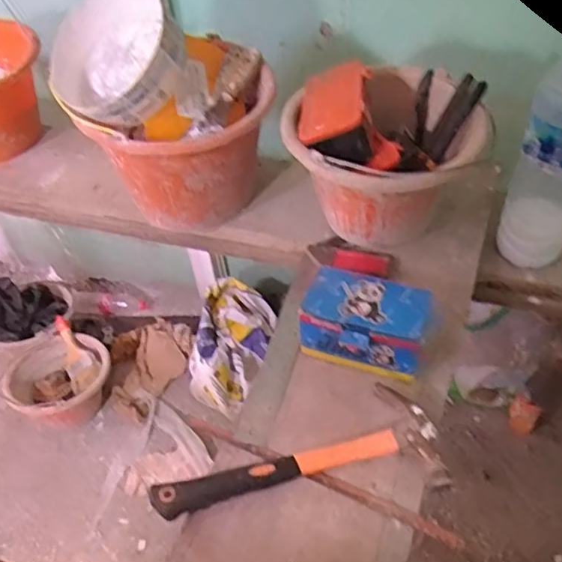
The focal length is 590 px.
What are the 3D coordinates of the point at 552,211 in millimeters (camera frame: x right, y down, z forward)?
(348, -89, 762)

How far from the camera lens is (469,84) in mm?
745

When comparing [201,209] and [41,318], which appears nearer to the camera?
[201,209]

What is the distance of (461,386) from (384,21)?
2.993ft

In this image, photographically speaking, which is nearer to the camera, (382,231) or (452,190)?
(382,231)

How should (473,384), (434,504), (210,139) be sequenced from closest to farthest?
(210,139), (434,504), (473,384)

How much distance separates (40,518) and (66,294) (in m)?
0.61

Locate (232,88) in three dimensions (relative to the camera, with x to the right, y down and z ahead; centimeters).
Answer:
(-6.7, -26.7, 82.6)

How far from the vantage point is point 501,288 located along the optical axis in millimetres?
824

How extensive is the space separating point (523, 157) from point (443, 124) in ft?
0.35

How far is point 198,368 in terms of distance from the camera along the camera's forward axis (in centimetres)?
152.6

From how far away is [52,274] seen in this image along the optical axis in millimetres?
1943

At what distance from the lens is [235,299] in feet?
4.98

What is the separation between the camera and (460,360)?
145.6cm

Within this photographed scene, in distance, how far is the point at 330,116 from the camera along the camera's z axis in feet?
2.32

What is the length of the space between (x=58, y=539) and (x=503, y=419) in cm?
111.1

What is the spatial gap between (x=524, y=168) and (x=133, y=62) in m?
0.54

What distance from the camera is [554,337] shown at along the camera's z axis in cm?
140.3

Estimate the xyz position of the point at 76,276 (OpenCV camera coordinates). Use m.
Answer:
(-0.661, -0.013, 1.925)

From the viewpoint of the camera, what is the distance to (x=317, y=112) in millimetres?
724

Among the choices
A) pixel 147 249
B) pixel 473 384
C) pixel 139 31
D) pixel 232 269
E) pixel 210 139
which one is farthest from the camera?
pixel 147 249

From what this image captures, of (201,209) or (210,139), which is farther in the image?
(201,209)

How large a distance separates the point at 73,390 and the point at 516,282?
1156 millimetres
